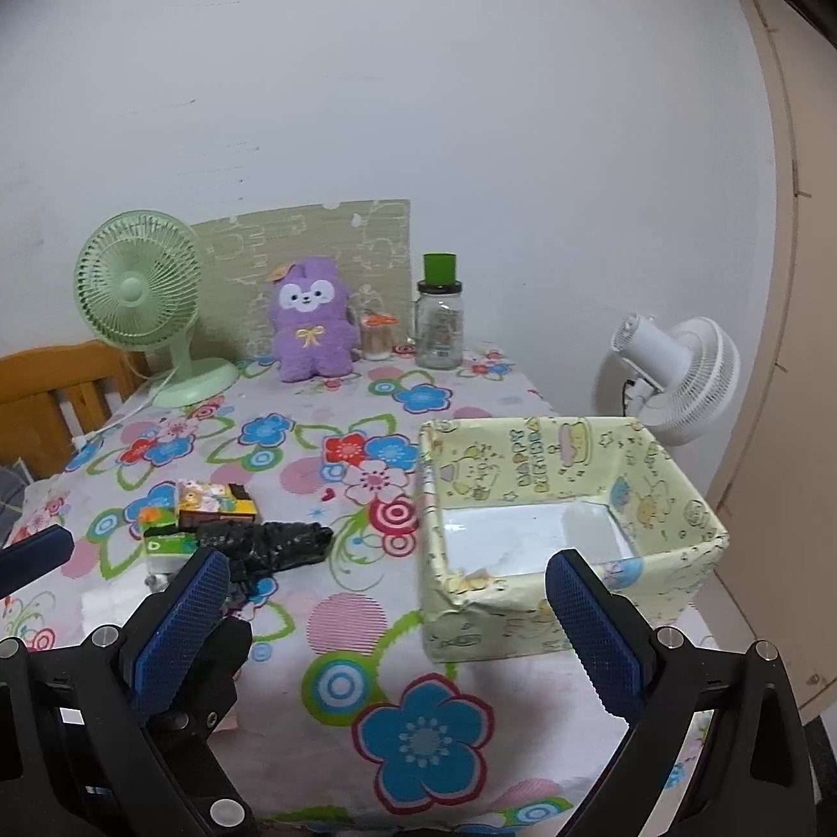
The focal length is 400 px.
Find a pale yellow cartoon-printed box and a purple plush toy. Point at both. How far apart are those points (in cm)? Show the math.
Pale yellow cartoon-printed box: at (477, 463), depth ≈ 31.8 cm
Purple plush toy: at (316, 338), depth ≈ 61.2 cm
Gap in the image plane ≈ 26.0 cm
Depth gap = 61.2 − 31.8 = 29.4 cm
Distance = √(gap in the image plane² + depth gap²) = √(26.0² + 29.4²) = 39.2 cm
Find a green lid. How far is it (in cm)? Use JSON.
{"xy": [441, 266], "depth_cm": 56.7}
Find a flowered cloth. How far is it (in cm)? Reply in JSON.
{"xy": [355, 733], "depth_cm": 19.6}
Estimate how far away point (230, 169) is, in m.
0.55
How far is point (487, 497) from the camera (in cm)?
33.6
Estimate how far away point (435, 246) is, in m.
0.67
